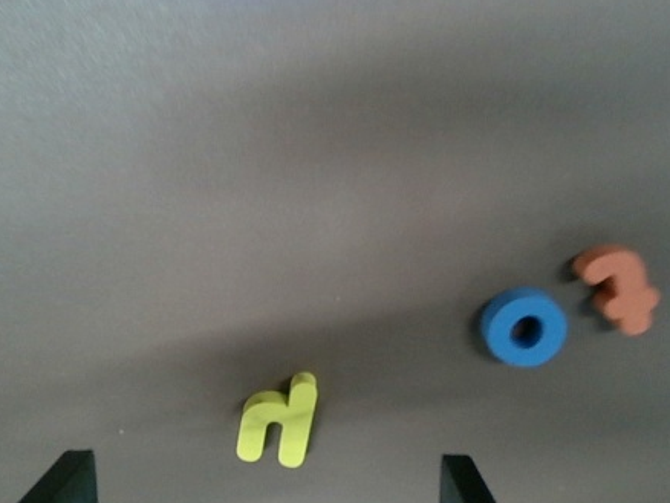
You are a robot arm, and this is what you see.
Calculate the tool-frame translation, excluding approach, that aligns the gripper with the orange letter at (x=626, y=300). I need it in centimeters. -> 10.9 cm to the right and 4.2 cm up
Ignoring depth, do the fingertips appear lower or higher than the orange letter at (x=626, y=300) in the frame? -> lower
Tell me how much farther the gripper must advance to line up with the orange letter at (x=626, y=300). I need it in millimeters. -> ~24 mm
